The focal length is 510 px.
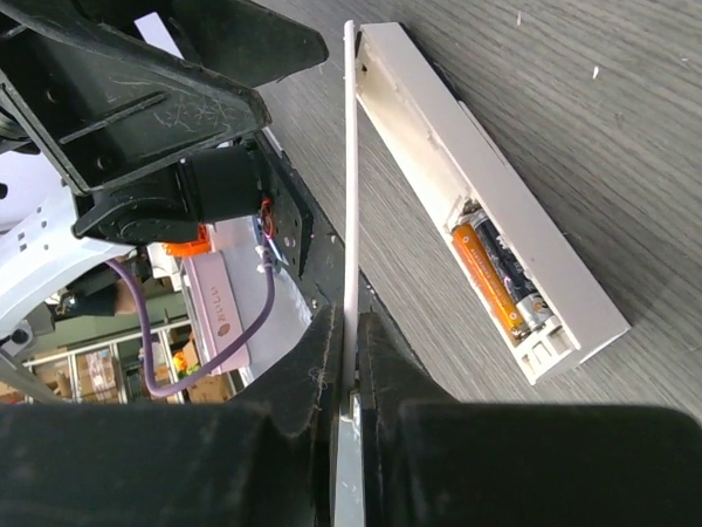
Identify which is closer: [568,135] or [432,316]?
[568,135]

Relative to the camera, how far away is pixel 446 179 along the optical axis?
17.4 centimetres

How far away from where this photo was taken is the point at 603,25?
0.434 feet

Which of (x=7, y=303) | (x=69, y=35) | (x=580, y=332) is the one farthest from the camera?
(x=7, y=303)

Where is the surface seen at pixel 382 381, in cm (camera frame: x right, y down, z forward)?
(0.5, 2.0, 8.8)

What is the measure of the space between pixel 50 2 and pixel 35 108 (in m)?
0.04

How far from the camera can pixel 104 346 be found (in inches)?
167.26

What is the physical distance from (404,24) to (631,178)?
0.12 meters

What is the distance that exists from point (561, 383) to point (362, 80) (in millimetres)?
142

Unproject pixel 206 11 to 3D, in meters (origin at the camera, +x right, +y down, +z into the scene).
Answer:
(-0.068, -0.119, 0.238)

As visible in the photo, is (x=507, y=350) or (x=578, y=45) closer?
(x=578, y=45)

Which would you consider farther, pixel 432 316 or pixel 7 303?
pixel 7 303

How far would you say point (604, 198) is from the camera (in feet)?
0.47

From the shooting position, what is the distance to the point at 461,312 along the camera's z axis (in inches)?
8.95

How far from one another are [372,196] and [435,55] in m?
0.10

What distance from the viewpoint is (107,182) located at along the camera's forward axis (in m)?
0.21

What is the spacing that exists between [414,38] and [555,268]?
120mm

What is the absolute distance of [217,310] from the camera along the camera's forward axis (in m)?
0.76

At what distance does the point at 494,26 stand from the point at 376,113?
57 mm

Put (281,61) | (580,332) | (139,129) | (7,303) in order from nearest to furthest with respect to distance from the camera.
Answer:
(580,332)
(139,129)
(281,61)
(7,303)

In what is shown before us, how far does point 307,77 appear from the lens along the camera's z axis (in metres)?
0.33

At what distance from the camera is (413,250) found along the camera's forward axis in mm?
253

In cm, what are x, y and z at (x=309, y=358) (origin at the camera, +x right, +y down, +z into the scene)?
(-0.8, 1.9, 10.0)
